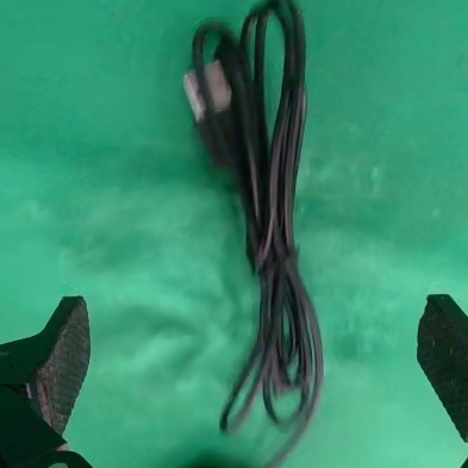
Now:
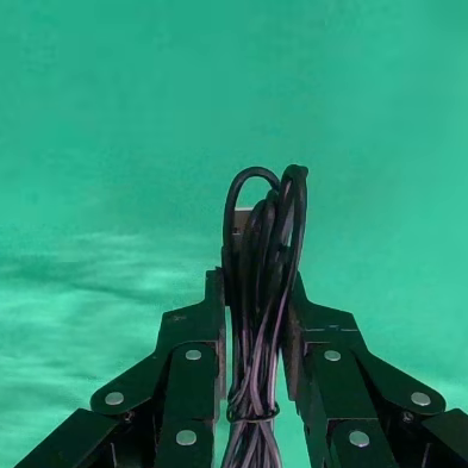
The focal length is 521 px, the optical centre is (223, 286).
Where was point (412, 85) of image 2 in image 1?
out of view
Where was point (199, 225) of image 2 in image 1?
[347, 143]
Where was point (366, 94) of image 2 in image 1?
out of view
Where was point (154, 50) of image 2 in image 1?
out of view
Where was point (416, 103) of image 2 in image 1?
out of view
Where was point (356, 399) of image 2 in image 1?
on the gripper
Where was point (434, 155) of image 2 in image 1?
out of view
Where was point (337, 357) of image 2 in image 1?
on the gripper
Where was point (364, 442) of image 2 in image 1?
on the gripper
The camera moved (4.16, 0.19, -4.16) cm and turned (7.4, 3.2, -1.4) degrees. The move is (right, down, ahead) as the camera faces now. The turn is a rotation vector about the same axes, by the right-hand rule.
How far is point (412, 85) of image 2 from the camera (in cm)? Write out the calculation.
In image 1: out of view, so can't triangulate
Estimated depth ~ 22.2 cm
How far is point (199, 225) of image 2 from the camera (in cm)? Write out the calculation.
In image 1: (347, 143)
Lens distortion: small
Without the rotation = (347, 143) rotated by (-7.4, -3.2, 1.4) degrees = (316, 217)
Shift in x = 316 - 199 = 117 px
Pixels from centre = 316 - 223 = 93 px
Depth = (focal length * move right - pixels from centre * move ahead) / shift = (521 * 4.16 - 93 * (-4.16)) / 117 = (2167.36 - (-386.88)) / 117 = 2554.24 / 117 = 21.8 cm
